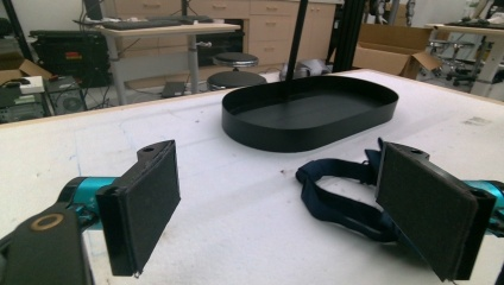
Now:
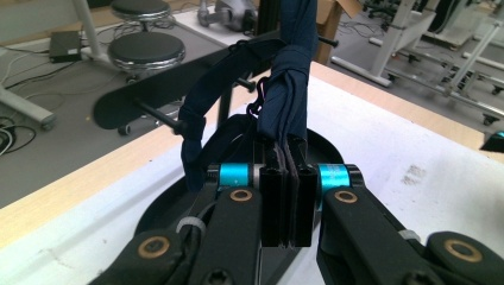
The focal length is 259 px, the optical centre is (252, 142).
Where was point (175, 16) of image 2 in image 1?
[260, 76]
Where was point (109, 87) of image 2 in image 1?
hidden
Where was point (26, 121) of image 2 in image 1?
hidden
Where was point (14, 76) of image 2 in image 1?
hidden
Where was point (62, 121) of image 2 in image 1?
hidden
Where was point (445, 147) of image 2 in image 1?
out of view
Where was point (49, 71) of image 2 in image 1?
hidden
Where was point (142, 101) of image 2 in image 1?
moved
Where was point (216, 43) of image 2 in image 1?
hidden
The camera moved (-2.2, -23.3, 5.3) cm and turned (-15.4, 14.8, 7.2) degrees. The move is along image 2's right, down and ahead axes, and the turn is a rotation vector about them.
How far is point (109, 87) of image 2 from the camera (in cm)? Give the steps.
In image 1: hidden, so can't triangulate
Depth ≈ 161.3 cm
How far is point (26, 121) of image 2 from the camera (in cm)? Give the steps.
In image 1: hidden, so can't triangulate
Depth ≈ 132.6 cm
